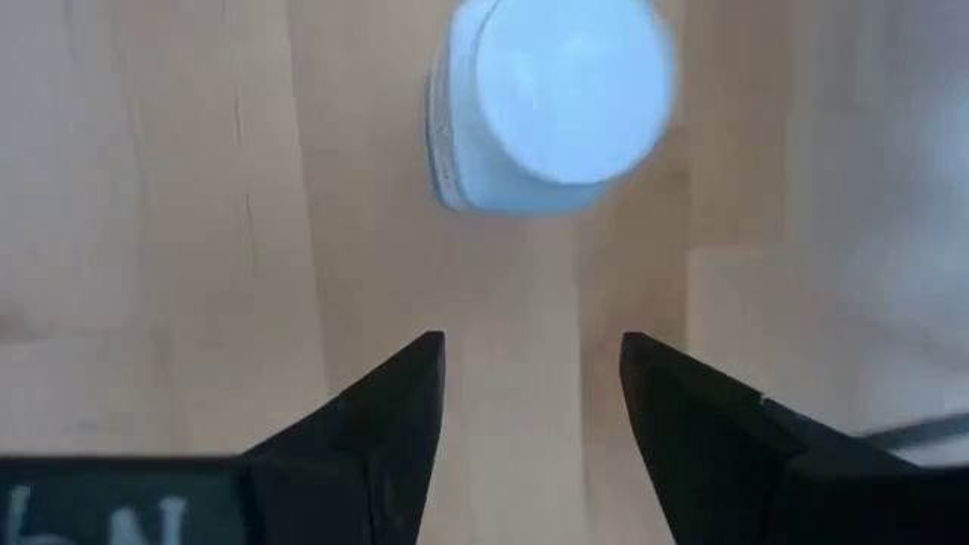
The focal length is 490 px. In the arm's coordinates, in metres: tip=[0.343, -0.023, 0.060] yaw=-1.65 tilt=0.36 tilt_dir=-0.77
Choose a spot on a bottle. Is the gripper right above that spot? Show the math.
Bottle: pixel (550, 88)
Where the gripper would land: (466, 301)
Offset right in the image ≈ -0.002 m
Offset up in the image ≈ 0.053 m
Image right, in the arm's axes = (cos(yaw), sin(yaw)) = (cos(-1.65), sin(-1.65)) = (-0.079, -0.997)
Image up, in the arm's axes = (-sin(yaw), cos(yaw)) = (0.997, -0.079)
Move = offset right · image right + offset up · image up = -0.002 · (-0.079, -0.997) + 0.053 · (0.997, -0.079) = (0.053, -0.002) m
Target = tip + move = (0.343, -0.023) + (0.053, -0.002) = (0.396, -0.025) m
Distance to move = √(0.053² + (-0.002)²) = 0.053 m
Lined up (within 0.02 m)? 0.053 ≥ 0.02, so no
